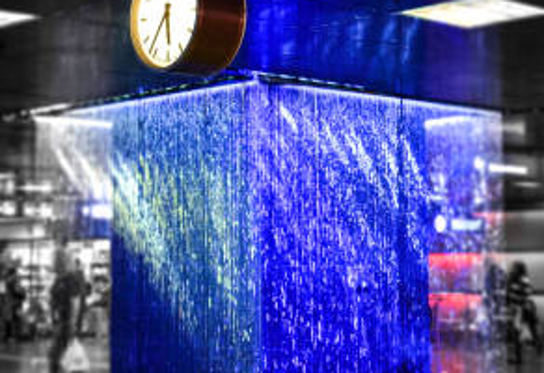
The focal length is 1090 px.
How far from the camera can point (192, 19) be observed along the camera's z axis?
514 cm

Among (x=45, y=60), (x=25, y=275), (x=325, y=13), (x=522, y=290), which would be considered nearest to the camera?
(x=325, y=13)

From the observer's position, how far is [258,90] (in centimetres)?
798

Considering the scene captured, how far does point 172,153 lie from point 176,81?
57 centimetres

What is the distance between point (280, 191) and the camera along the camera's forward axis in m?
7.98

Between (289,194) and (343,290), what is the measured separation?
878 mm

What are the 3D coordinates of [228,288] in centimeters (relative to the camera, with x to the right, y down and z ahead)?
(-32, 73, 797)

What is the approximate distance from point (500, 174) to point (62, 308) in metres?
6.71

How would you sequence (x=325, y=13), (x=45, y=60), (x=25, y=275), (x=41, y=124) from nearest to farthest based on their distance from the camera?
1. (x=325, y=13)
2. (x=45, y=60)
3. (x=41, y=124)
4. (x=25, y=275)

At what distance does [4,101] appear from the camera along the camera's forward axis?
10482 mm

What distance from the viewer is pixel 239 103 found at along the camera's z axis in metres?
7.97

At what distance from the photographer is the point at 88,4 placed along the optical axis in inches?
275

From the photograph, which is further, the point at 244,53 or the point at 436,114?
the point at 436,114

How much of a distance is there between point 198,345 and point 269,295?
2.51ft

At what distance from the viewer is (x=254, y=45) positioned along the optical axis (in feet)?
25.4

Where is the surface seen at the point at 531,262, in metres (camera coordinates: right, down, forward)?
(5.75, 1.67, 24.17)

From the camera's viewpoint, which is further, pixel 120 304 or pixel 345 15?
pixel 120 304

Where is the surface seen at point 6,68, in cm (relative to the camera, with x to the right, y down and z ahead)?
(-216, -96, 892)

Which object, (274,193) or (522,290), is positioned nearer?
(274,193)

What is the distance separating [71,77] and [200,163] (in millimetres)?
1659

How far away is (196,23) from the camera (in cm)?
508

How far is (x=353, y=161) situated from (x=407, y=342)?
4.98 ft

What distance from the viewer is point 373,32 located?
7646mm
